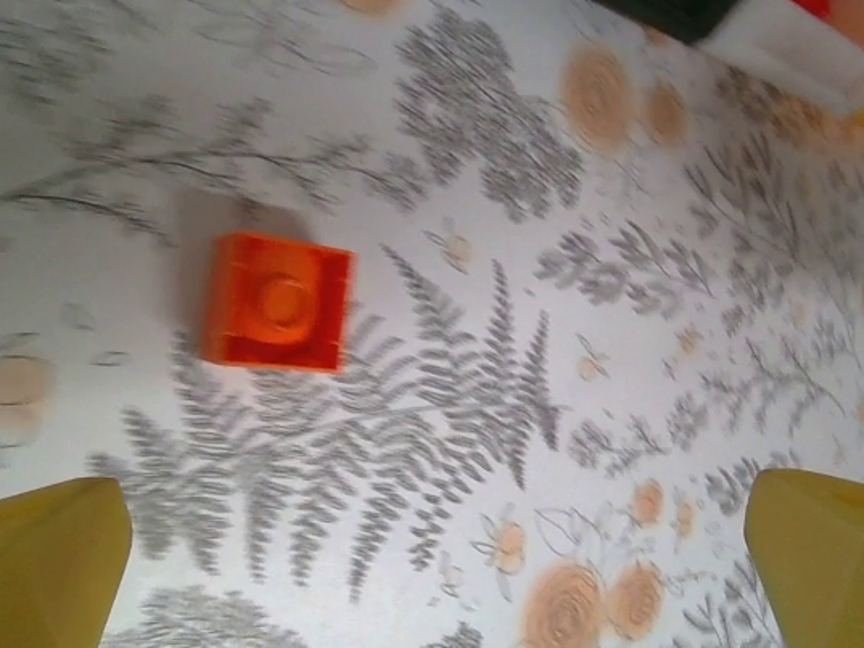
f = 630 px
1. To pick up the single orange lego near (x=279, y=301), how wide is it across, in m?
0.036 m
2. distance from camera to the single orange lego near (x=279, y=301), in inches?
6.1 in
